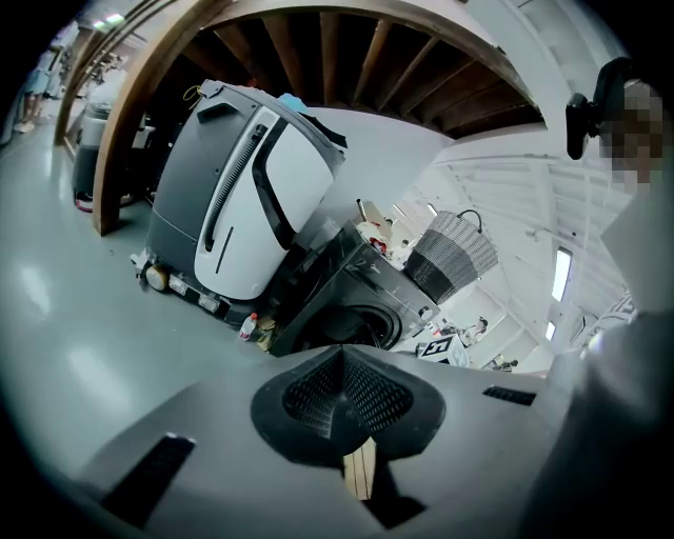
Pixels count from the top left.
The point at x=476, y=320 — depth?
About 403.5 centimeters.
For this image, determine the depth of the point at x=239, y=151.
About 40.7 centimeters.
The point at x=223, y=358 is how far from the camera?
About 64.2 centimeters.
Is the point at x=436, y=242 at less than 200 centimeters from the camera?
Yes.
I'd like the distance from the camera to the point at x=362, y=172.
About 163.6 centimeters.
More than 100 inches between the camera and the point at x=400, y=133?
No.
